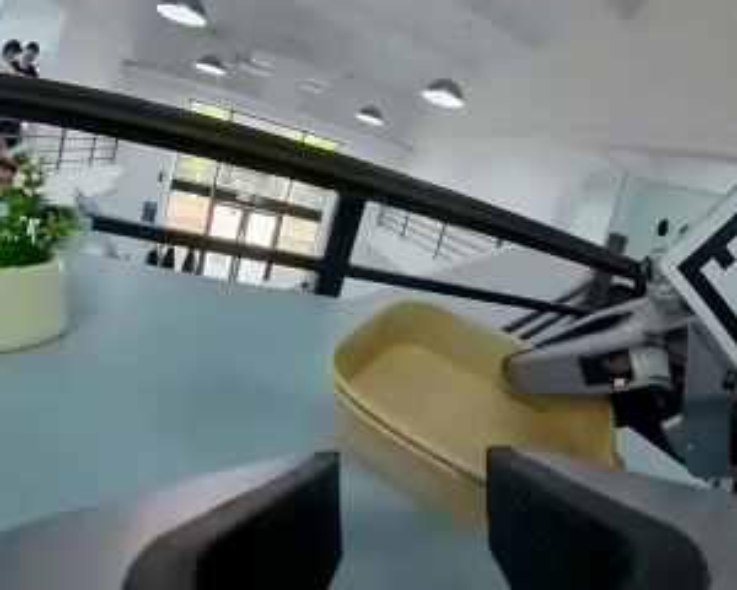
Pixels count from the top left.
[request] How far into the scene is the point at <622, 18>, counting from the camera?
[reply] About 9.2 feet.
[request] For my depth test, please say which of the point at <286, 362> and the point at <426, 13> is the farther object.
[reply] The point at <426, 13>.
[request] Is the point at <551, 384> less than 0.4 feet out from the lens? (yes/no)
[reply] No.
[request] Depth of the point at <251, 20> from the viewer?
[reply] About 14.8 feet.
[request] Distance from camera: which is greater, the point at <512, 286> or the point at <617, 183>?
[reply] The point at <617, 183>.
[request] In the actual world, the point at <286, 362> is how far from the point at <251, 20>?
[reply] About 19.4 feet.
